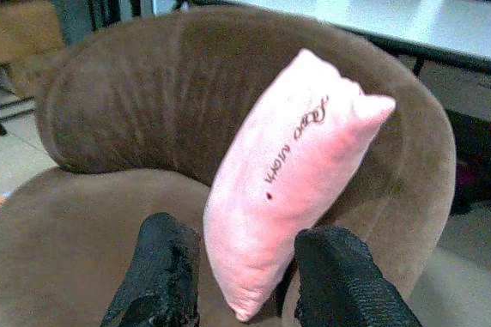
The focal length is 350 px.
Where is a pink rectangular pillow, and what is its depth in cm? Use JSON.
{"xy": [290, 180], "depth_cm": 44.1}
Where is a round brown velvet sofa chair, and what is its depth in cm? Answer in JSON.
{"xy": [118, 214], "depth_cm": 71.6}
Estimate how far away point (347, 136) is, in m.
0.381
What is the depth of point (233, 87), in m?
0.712
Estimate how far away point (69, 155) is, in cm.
80.5
